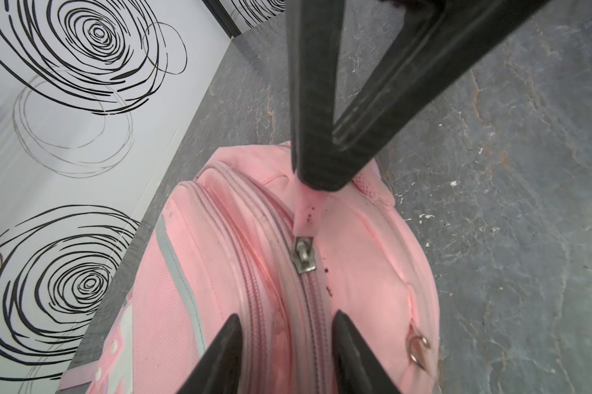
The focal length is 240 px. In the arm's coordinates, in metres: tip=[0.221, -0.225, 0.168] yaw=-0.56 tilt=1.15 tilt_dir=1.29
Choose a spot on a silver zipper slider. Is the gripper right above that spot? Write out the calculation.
Silver zipper slider: pixel (300, 262)
Going straight down, the gripper lands at: (288, 325)
Gap right in the picture ~ 0.009 m
Gap up in the picture ~ 0.020 m
Picture right, in the arm's axes = (cos(yaw), sin(yaw)) = (cos(-0.56), sin(-0.56)) = (0.847, -0.531)
Picture up, in the arm's axes = (-sin(yaw), cos(yaw)) = (0.531, 0.847)
Move = gap right * picture right + gap up * picture up = 0.009 * (0.847, -0.531) + 0.020 * (0.531, 0.847) = (0.018, 0.012) m
Goal = tip + move = (0.221, -0.225) + (0.018, 0.012) = (0.239, -0.213) m
Length of the move = sqrt(0.018**2 + 0.012**2) = 0.022 m
Lined up (within 0.02 m)? 0.022 >= 0.02, so no
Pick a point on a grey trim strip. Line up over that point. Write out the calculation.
Grey trim strip: pixel (183, 287)
Going straight down, the gripper lands at: (288, 325)
Gap right in the picture ~ -0.073 m
Gap up in the picture ~ 0.023 m
Picture right, in the arm's axes = (cos(yaw), sin(yaw)) = (cos(-0.56), sin(-0.56)) = (0.847, -0.531)
Picture up, in the arm's axes = (-sin(yaw), cos(yaw)) = (0.531, 0.847)
Move = gap right * picture right + gap up * picture up = -0.073 * (0.847, -0.531) + 0.023 * (0.531, 0.847) = (-0.050, 0.058) m
Goal = tip + move = (0.221, -0.225) + (-0.050, 0.058) = (0.171, -0.167) m
Length of the move = sqrt((-0.050)**2 + 0.058**2) = 0.077 m
Lined up to begin with (within 0.02 m)? 0.077 >= 0.02, so no
